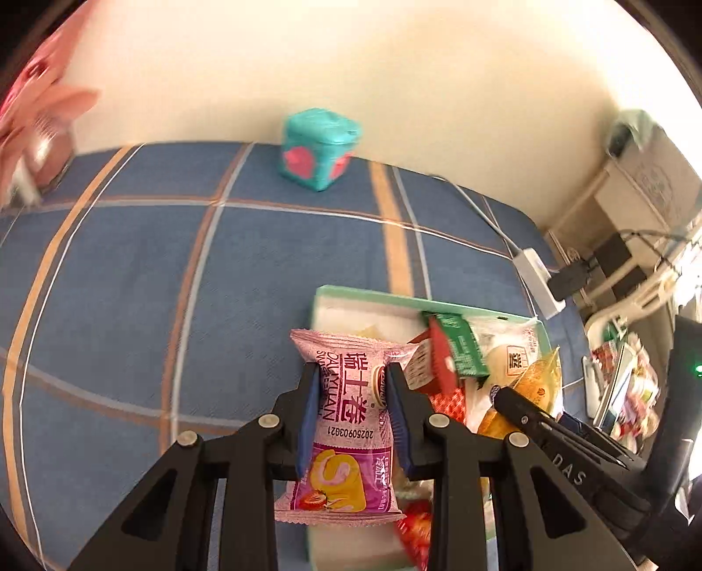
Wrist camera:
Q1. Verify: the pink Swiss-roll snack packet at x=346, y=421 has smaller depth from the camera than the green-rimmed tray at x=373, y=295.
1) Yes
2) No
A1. 1

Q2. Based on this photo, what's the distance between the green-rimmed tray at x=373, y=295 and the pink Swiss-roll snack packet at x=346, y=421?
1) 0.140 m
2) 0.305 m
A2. 1

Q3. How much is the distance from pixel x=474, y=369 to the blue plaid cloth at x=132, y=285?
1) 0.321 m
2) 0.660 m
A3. 1

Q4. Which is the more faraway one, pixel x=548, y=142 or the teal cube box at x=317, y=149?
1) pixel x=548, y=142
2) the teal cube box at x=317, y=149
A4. 1

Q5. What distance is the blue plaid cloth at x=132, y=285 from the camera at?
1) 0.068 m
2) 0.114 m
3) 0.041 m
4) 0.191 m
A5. 4

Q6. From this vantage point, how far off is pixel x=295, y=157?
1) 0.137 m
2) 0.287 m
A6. 2

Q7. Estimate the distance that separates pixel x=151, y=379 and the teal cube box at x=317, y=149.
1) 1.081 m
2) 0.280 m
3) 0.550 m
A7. 2

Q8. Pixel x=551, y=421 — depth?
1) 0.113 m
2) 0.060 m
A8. 1

